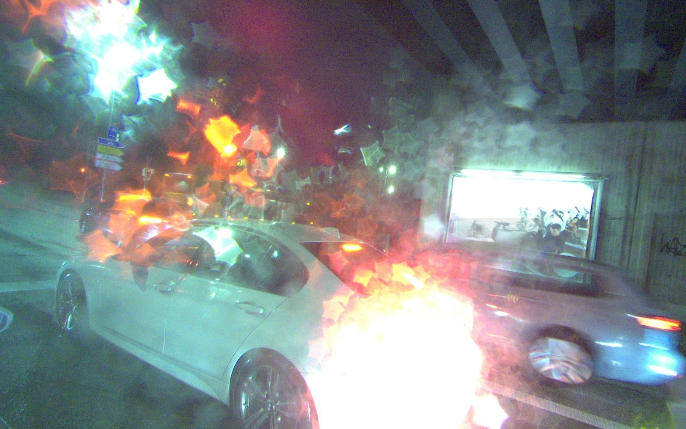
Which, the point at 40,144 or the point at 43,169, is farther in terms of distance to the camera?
the point at 40,144

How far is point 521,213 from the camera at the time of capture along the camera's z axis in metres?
9.87

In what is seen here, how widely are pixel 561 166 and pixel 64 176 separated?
53.1 m

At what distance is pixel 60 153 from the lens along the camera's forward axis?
45.6m

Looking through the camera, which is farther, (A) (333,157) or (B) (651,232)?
(A) (333,157)

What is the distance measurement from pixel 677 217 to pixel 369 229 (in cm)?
743

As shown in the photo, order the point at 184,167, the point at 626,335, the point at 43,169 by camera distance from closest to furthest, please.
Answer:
the point at 626,335 < the point at 184,167 < the point at 43,169

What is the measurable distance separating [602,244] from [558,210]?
1290 mm

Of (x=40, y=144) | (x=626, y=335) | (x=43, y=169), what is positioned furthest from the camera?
(x=40, y=144)

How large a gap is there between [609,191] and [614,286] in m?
6.49

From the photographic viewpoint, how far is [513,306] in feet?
13.9

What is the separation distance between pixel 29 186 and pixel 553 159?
175ft

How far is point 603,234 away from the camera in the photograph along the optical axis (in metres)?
9.00

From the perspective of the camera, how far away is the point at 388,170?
38.9m

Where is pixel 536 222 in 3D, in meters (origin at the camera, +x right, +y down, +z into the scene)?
(5.26, -0.05, 9.68)

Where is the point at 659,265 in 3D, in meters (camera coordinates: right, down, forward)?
(7.56, 0.95, 8.47)

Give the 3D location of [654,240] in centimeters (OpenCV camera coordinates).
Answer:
(747, 37, 850)

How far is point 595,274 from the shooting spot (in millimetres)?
4088

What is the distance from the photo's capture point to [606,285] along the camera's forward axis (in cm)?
396

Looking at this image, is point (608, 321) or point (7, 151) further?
point (7, 151)

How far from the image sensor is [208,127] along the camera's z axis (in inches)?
2476

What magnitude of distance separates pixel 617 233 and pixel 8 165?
213 ft

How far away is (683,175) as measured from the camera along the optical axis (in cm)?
832
